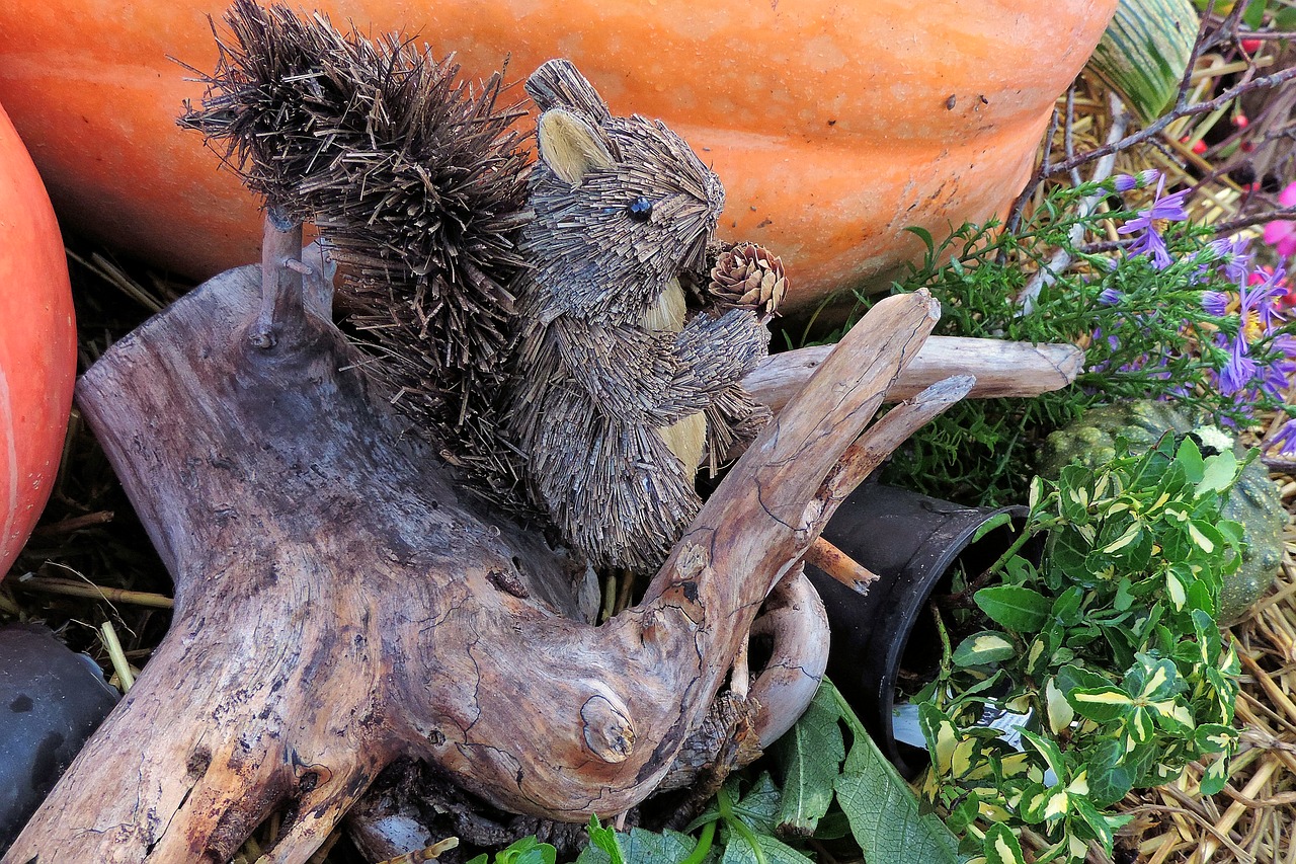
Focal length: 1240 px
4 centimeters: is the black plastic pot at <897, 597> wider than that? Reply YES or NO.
YES
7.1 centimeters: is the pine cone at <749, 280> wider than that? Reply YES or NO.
NO
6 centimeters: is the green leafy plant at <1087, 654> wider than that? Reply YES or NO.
YES
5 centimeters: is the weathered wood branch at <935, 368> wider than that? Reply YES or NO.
NO
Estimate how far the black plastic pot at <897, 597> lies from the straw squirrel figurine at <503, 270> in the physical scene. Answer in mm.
211
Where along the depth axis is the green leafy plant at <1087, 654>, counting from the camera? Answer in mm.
478
